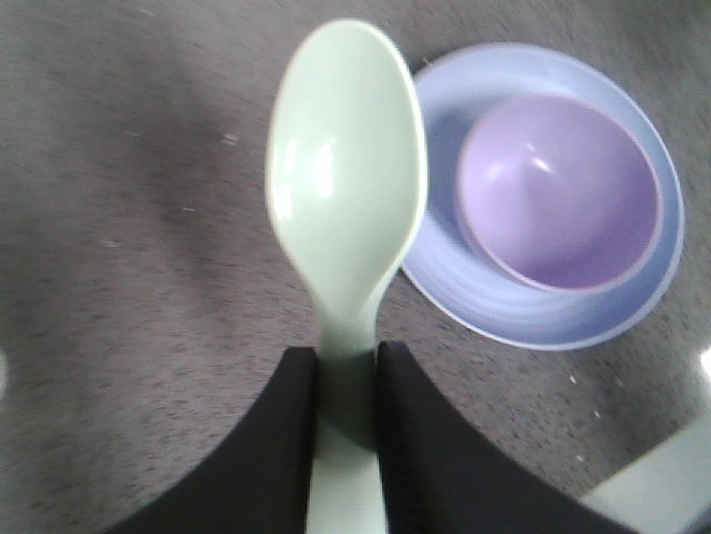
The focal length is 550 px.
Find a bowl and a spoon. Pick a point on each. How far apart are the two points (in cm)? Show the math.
Bowl: pixel (559, 191), depth ≈ 39.0 cm
Spoon: pixel (347, 158), depth ≈ 13.8 cm
Gap across the image ≈ 15.2 cm
Depth gap = 39.0 − 13.8 = 25.2 cm
Distance = √(gap across the image² + depth gap²) = √(15.2² + 25.2²) = 29.4 cm
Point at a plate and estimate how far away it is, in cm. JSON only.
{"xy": [472, 78], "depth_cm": 40.1}
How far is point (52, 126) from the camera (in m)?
0.367
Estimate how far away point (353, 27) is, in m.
0.139
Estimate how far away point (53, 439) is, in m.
0.316
